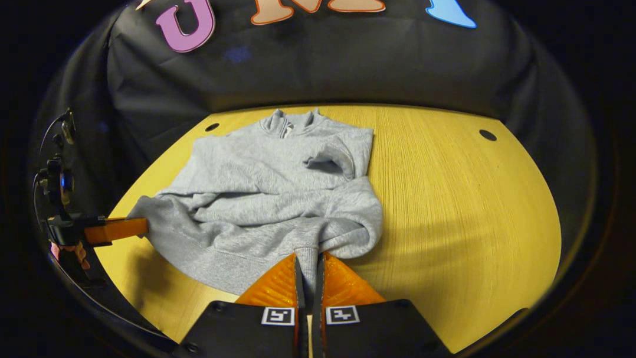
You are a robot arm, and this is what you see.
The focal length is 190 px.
**Which sits closer to the camera, the surface at x=381, y=118 or the sweatshirt at x=269, y=195, in this frame?
(A) the sweatshirt at x=269, y=195
(B) the surface at x=381, y=118**
(A)

**How far is it from the table at x=464, y=207 over to the surface at x=426, y=67?
(A) 92.3 cm
(B) 43.0 cm**
(B)

**Which one is deeper in the image, the table at x=464, y=207 or the surface at x=351, y=234?
(A) the surface at x=351, y=234
(B) the table at x=464, y=207**
(B)

**what's the real distance the sweatshirt at x=269, y=195 to the surface at x=175, y=198
(A) 18.3 cm
(B) 71.2 cm
(C) 36.1 cm
(D) 140.6 cm**
(A)

**The surface at x=373, y=188 closer than the surface at x=444, y=273?
(A) Yes
(B) No**
(B)

**Hey, which is nearer the camera, the surface at x=426, y=67 or the surface at x=446, y=182?
(A) the surface at x=426, y=67
(B) the surface at x=446, y=182**
(B)

**Camera distance of the surface at x=175, y=198?
(A) 26.2 cm
(B) 17.6 cm**
(A)

**Could you tell me how far apart the surface at x=444, y=273 and the surface at x=351, y=234 really are?
(A) 20.8 cm
(B) 13.7 cm**
(B)

